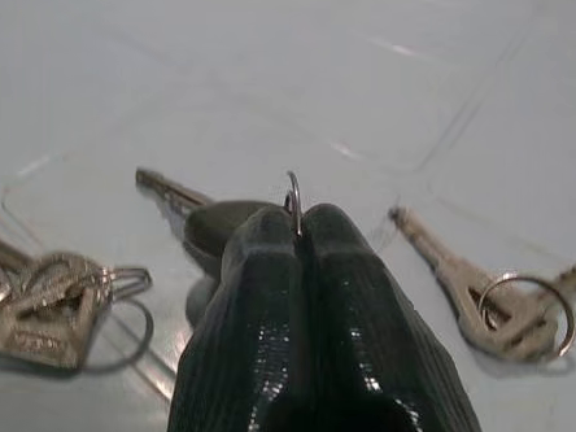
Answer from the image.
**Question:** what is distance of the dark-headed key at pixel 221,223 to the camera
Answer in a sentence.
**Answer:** By my estimate, the dark-headed key at pixel 221,223 is 14.3cm from the camera.

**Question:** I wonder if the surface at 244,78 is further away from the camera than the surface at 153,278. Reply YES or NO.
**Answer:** YES

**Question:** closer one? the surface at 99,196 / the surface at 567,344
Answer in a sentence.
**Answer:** Between the surface at 99,196 and the surface at 567,344, the one more in the foreground is the surface at 567,344.

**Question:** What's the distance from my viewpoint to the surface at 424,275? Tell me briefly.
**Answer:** The surface at 424,275 is at a depth of 14.8cm.

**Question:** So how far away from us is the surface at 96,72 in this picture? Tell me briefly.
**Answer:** From the lens, the surface at 96,72 is about 22.1cm away.

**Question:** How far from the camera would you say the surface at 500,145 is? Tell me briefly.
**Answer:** The depth at the surface at 500,145 is 20.7cm.

